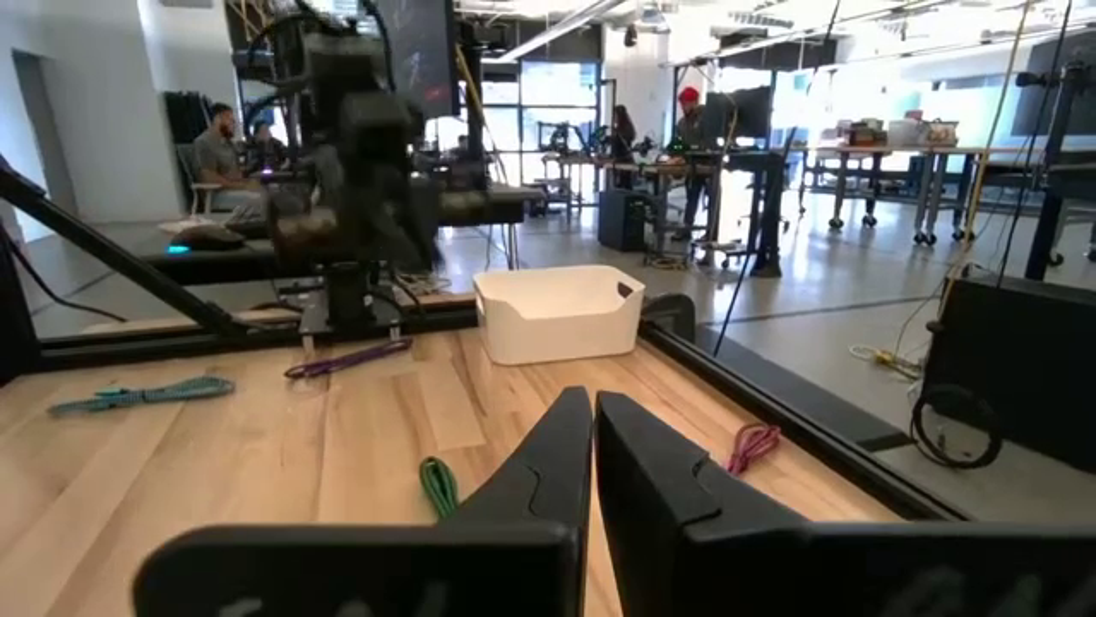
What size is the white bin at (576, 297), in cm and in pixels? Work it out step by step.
True size ≈ 18.8 cm
Opposite edges: (480, 320), (639, 308)
Size in pixels = √((639 − 480)² + (320 − 308)²) = 159 px
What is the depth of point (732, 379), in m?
0.572
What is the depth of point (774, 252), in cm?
426.3
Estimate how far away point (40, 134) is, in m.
4.699
